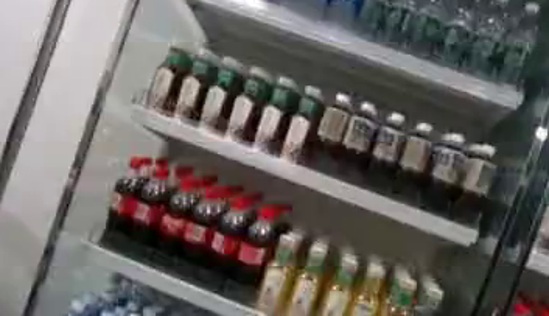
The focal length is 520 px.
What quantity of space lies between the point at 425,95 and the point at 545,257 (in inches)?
20.95

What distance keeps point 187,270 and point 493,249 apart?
28.18 inches

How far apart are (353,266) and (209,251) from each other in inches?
13.85

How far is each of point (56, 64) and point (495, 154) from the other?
1561 mm

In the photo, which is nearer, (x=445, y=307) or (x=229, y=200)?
(x=445, y=307)

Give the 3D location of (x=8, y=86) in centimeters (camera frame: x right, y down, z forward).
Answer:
(-98.6, -25.9, 199.0)

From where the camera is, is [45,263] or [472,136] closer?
[45,263]

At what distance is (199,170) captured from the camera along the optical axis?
1581 millimetres

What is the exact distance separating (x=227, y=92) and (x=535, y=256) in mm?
806

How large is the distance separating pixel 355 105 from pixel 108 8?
113.6 cm

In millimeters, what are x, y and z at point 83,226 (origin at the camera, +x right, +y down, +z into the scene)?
(-474, 172, 1289)

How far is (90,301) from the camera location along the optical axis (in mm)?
1317

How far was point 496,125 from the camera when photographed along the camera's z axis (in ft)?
4.39

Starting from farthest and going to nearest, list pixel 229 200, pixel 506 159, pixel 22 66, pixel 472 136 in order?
pixel 22 66 → pixel 472 136 → pixel 229 200 → pixel 506 159

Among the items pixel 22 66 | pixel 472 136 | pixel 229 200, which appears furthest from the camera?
pixel 22 66

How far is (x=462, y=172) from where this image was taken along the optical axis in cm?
119.4

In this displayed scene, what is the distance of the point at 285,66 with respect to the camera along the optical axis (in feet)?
5.11

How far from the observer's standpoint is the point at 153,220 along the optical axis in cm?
126.2

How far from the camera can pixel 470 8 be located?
4.096ft

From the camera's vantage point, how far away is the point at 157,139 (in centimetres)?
179.7

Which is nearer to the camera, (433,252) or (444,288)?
(444,288)

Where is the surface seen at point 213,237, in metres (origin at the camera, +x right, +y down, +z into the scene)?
(-0.145, 0.193, 1.242)

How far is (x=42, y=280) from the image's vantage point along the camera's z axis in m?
1.18
